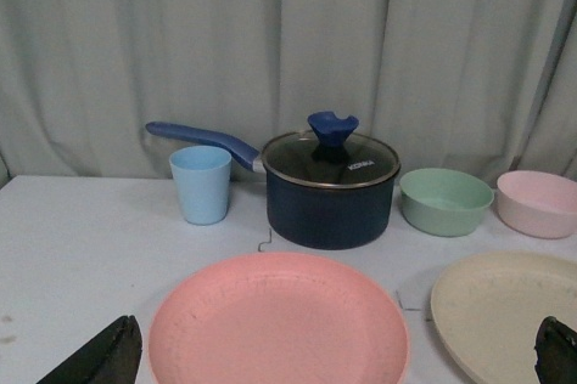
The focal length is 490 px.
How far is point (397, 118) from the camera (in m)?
0.65
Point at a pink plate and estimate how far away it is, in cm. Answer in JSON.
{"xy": [278, 350], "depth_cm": 43.7}
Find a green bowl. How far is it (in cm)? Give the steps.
Position in the image: (440, 192)
Edges: (402, 202), (491, 202)
Size in pixels = 491 - 402 = 89 px
Physical size ≈ 11.3 cm
Depth = focal length · physical size / size in pixels = 490 · 11.3 / 89 = 62.2 cm
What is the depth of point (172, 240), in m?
0.60
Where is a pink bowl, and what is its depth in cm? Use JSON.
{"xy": [535, 193], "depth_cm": 67.7}
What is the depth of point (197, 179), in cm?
58.3
